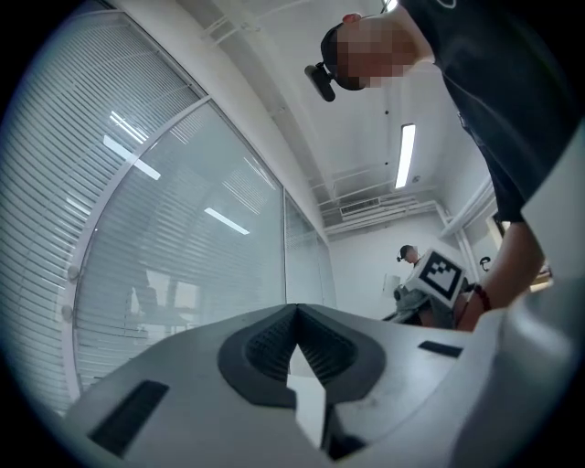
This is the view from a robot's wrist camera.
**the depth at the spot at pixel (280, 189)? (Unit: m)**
1.55 m

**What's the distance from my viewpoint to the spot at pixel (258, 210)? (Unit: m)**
1.04 m

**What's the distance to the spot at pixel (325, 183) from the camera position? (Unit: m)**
3.07 m

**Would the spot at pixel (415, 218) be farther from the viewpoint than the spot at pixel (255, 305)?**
yep

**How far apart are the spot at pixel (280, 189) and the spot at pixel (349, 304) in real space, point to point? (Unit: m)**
2.68 m

